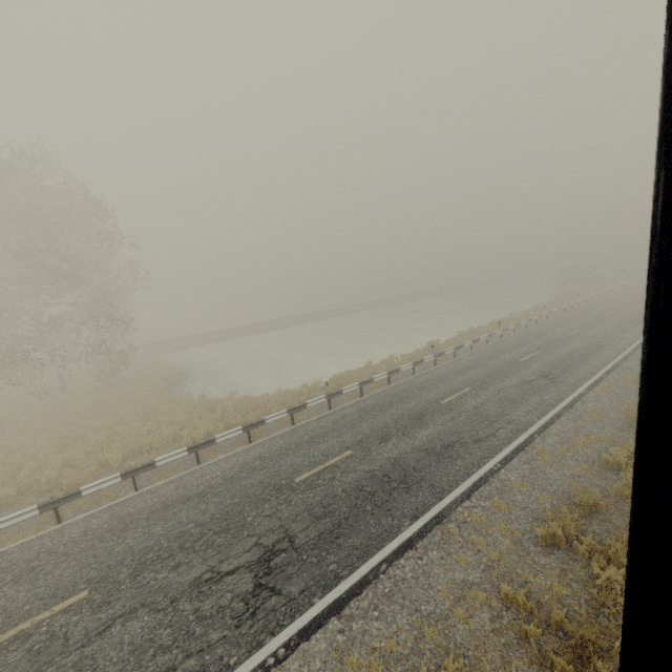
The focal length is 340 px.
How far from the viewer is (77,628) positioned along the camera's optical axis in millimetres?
6391

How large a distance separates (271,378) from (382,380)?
8.69 meters

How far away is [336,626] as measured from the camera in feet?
20.0

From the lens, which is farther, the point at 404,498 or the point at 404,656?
the point at 404,498

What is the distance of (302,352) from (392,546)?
2484cm

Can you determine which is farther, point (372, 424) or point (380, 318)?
point (380, 318)

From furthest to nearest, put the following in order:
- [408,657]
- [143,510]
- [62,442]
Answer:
[62,442]
[143,510]
[408,657]

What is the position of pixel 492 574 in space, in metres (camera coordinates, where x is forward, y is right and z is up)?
(6.75, 3.15, -4.80)

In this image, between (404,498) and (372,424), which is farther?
(372,424)

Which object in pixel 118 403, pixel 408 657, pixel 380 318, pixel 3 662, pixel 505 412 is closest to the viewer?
pixel 408 657

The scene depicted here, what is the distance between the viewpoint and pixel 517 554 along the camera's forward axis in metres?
7.13

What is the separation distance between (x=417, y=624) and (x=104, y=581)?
22.0 feet

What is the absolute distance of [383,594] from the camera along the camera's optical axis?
6590 mm

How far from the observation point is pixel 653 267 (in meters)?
0.46

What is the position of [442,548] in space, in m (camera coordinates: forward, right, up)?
(7.51, 2.38, -4.75)

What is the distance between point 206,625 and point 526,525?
23.3ft

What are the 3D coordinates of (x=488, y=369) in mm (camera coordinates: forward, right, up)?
(18172, 8263, -1789)

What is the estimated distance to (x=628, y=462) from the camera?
30.5 ft

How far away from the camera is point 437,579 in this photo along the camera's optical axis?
6805mm

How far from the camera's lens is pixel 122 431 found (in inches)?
633

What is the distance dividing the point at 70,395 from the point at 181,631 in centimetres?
2351

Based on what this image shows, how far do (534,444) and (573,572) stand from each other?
4729 millimetres

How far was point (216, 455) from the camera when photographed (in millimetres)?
12898
